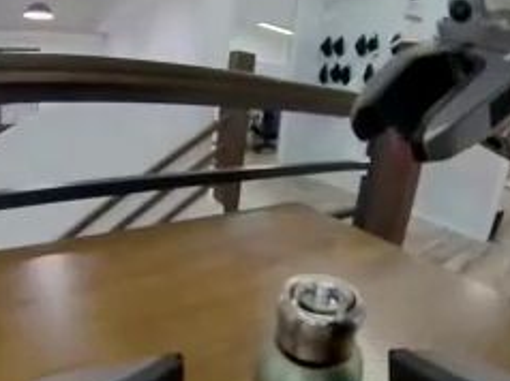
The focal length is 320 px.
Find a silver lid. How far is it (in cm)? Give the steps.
Location: (320, 313)
Opposite edges: (316, 365), (322, 277)
Apparent size = sqrt((322 - 316)^2 + (365 - 277)^2) = 88 px
Physical size ≈ 4.9 cm
Distance = focal length * physical size / apparent size = 320 * 4.9 / 88 = 17.8 cm
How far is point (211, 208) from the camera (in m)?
2.445
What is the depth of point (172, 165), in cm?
220.6
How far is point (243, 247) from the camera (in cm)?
51.6
